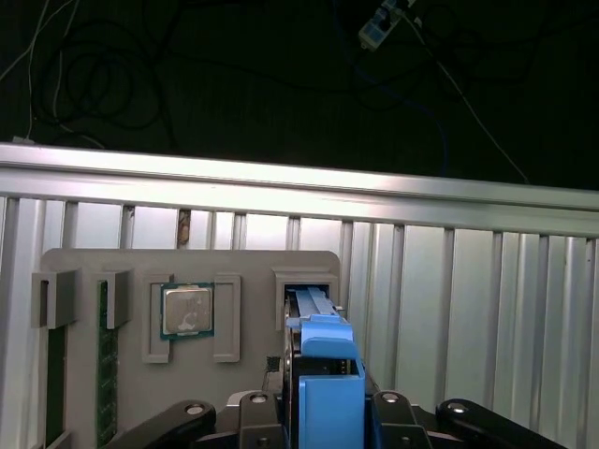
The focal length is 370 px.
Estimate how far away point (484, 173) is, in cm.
119.3
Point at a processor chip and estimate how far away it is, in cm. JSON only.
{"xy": [185, 308], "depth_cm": 25.1}
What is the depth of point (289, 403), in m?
0.118
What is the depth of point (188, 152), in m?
1.104
